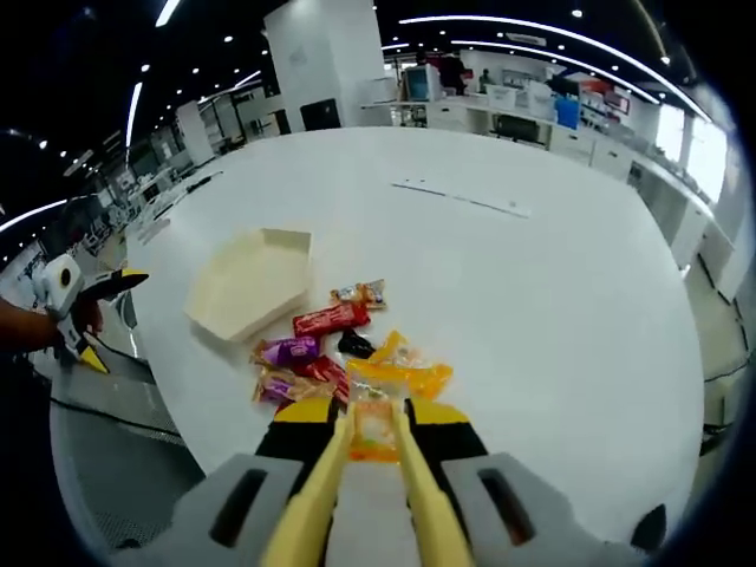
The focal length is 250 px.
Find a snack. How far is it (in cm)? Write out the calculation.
Position in the image: (345, 315)
Endpoints: (294, 329), (365, 310)
Apparent size = √((365 − 294)² + (329 − 310)²) = 73 px
Actual size ≈ 8.1 cm
Distance from the camera = focal length × actual size / apparent size = 250 × 8.1 / 73 = 27.7 cm
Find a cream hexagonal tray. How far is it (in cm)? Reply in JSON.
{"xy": [255, 280], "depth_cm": 34.5}
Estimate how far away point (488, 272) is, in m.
0.30
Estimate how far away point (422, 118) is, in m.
2.83
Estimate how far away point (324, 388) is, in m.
0.21
